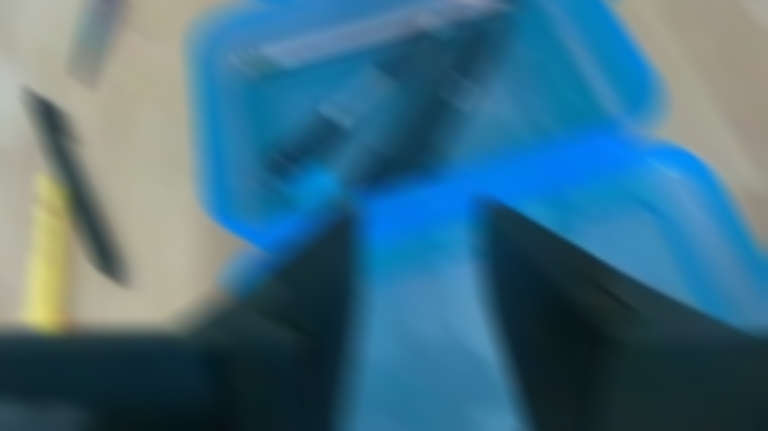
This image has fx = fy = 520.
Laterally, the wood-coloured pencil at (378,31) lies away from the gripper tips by 0.006 meters to the left.
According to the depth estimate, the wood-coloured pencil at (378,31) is 0.319 meters from the camera.
